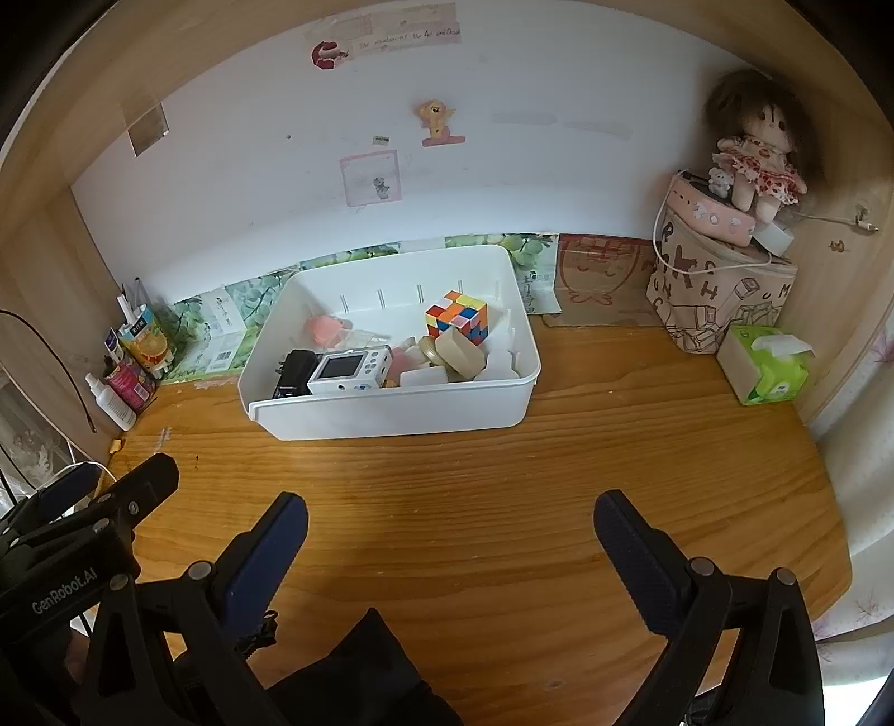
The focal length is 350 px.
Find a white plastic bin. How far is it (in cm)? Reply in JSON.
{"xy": [390, 413], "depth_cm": 32.1}
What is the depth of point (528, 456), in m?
0.33
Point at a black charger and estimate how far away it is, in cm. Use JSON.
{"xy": [294, 371], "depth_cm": 36.2}
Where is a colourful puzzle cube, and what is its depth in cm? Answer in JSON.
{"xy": [457, 316], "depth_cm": 38.8}
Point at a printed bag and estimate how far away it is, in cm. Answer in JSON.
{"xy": [721, 295], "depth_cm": 31.4}
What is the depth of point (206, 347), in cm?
51.2
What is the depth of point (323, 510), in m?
0.32
